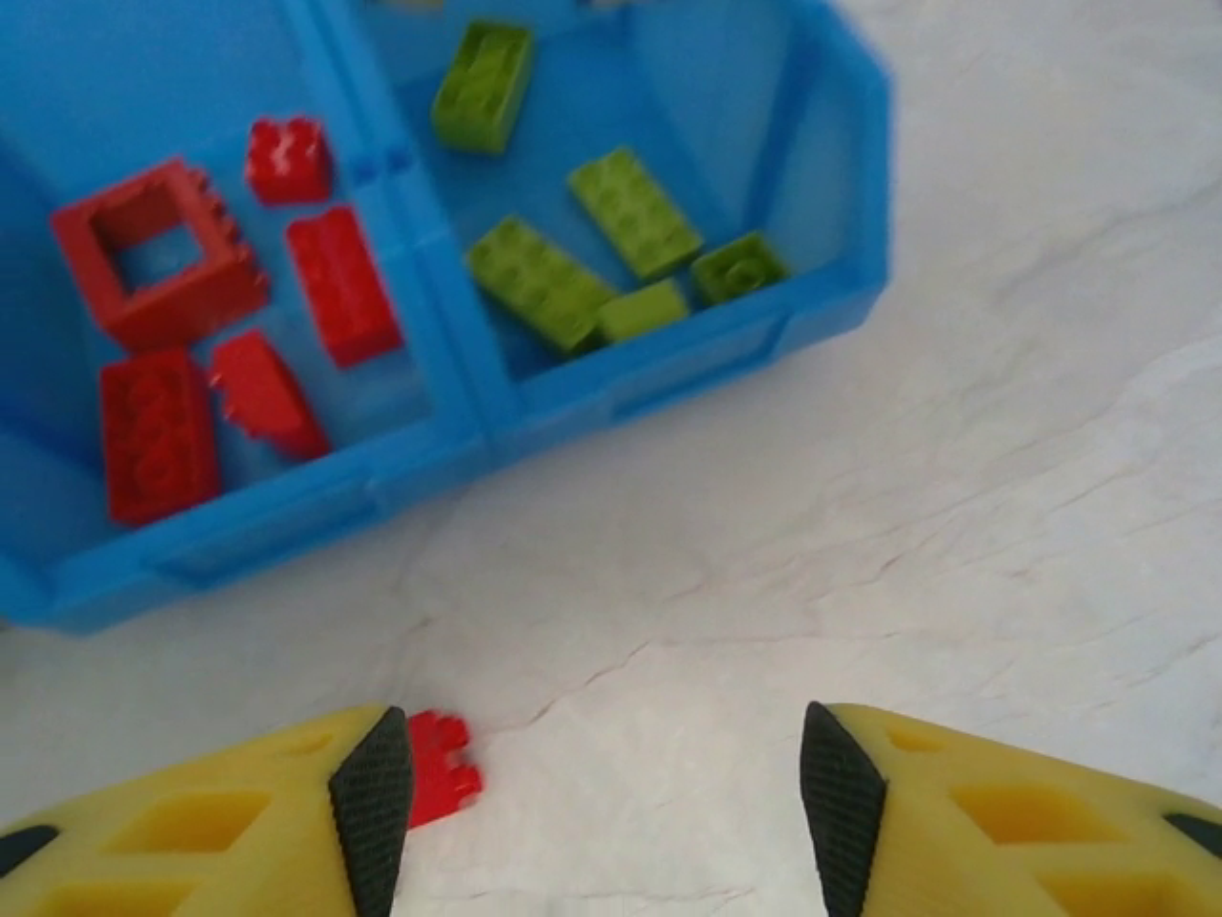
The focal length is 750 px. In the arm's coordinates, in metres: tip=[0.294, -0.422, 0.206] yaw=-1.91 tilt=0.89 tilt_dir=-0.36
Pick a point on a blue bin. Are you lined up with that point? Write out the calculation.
Blue bin: pixel (753, 104)
Going straight down, the gripper lands at: (587, 787)
Gap right in the picture ≈ 0.060 m
Gap up in the picture ≈ 0.231 m
Picture right, in the arm's axes = (cos(yaw), sin(yaw)) = (cos(-1.91), sin(-1.91)) = (-0.333, -0.943)
Picture up, in the arm's axes = (-sin(yaw), cos(yaw)) = (0.943, -0.333)
Move = gap right · picture right + gap up · picture up = 0.060 · (-0.333, -0.943) + 0.231 · (0.943, -0.333) = (0.198, -0.134) m
Target = tip + move = (0.294, -0.422) + (0.198, -0.134) = (0.492, -0.556) m
Distance to move = √(0.198² + (-0.134)²) = 0.239 m
Lined up (within 0.02 m)? 0.239 ≥ 0.02, so no
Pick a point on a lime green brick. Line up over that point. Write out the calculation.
Lime green brick: pixel (613, 186)
Going straight down, the gripper lands at: (587, 787)
Gap right in the picture ≈ 0.011 m
Gap up in the picture ≈ 0.243 m
Picture right, in the arm's axes = (cos(yaw), sin(yaw)) = (cos(-1.91), sin(-1.91)) = (-0.333, -0.943)
Picture up, in the arm's axes = (-sin(yaw), cos(yaw)) = (0.943, -0.333)
Move = gap right · picture right + gap up · picture up = 0.011 · (-0.333, -0.943) + 0.243 · (0.943, -0.333) = (0.225, -0.091) m
Target = tip + move = (0.294, -0.422) + (0.225, -0.091) = (0.519, -0.513) m
Distance to move = √(0.225² + (-0.091)²) = 0.243 m
Lined up already (within 0.02 m)? 0.243 ≥ 0.02, so no
